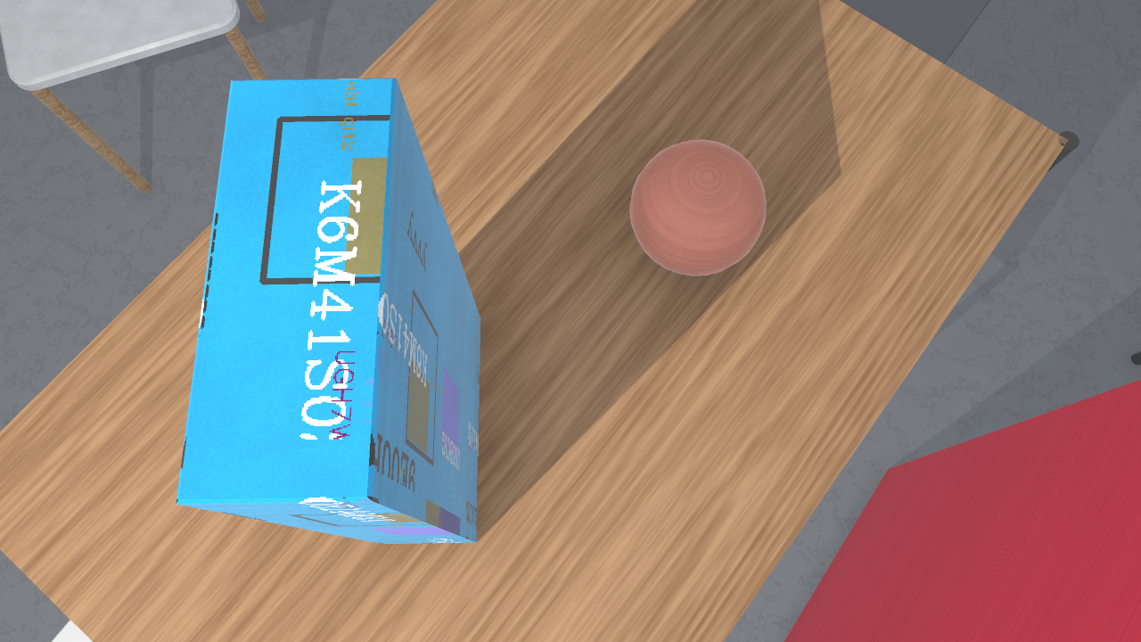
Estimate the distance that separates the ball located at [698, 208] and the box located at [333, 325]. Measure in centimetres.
18.3
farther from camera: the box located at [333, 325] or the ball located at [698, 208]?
ball
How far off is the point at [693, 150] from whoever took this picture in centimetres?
32.4
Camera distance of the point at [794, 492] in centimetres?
33.5
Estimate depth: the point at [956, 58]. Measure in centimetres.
207.2
